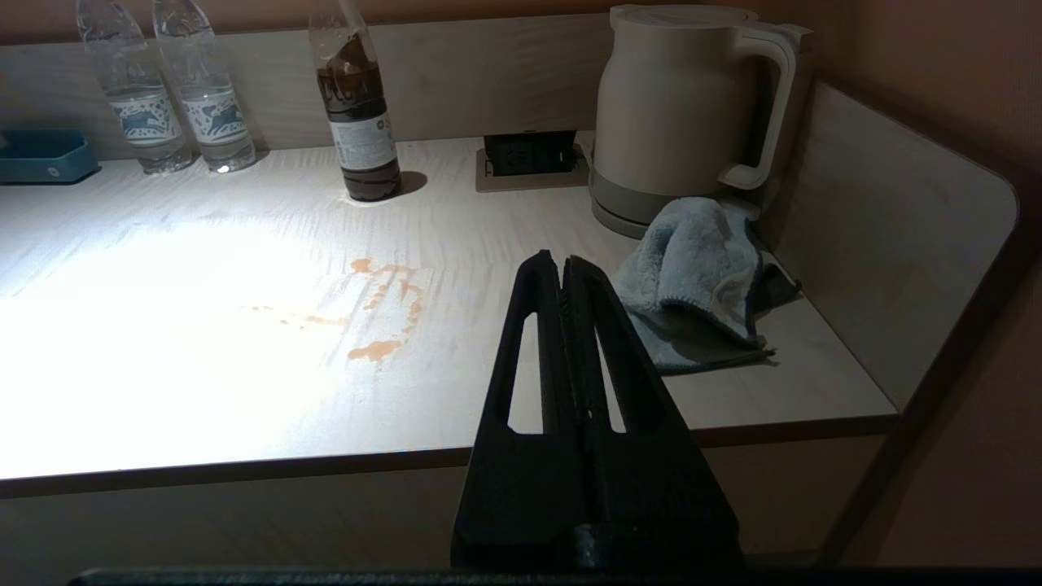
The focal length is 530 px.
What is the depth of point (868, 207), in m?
0.344
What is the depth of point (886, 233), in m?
0.329
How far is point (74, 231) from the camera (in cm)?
56.3
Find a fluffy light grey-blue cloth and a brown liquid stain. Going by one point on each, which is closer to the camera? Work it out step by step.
Fluffy light grey-blue cloth: at (689, 273), depth ≈ 34.6 cm
Brown liquid stain: at (378, 348), depth ≈ 39.7 cm
Compare the depths: 34.6 < 39.7
Closer: fluffy light grey-blue cloth
